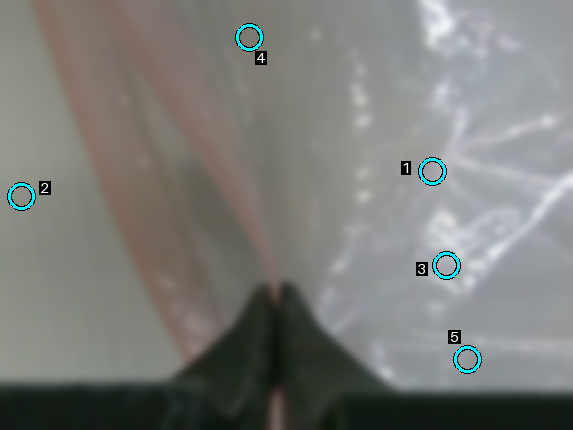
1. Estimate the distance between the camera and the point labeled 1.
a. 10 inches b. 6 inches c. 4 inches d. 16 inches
b
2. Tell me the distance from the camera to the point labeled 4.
6 inches
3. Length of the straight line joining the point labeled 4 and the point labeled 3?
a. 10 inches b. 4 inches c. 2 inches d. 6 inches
b
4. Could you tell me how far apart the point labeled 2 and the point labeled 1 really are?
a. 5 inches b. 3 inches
a
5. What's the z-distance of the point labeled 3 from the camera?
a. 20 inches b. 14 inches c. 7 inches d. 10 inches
c
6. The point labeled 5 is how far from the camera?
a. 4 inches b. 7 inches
b
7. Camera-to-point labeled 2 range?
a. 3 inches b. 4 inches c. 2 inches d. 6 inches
d
